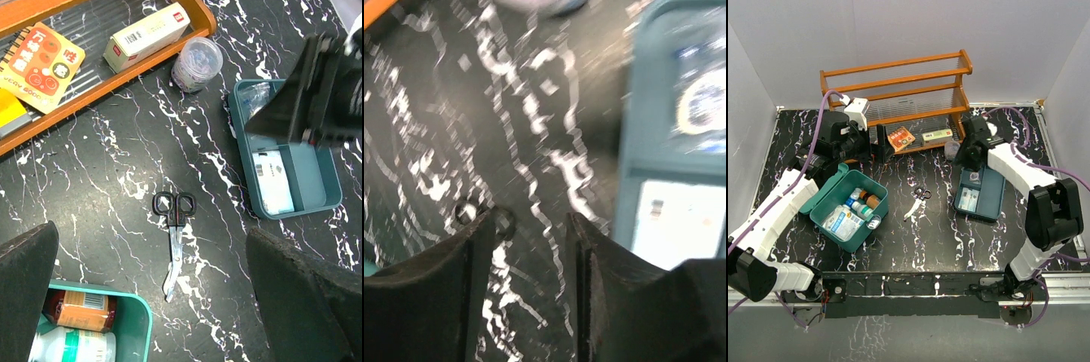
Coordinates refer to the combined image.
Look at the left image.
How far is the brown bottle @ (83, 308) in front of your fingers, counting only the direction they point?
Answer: About 3.9 centimeters
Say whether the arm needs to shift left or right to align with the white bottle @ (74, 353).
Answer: Left
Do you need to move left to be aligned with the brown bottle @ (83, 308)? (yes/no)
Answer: Yes
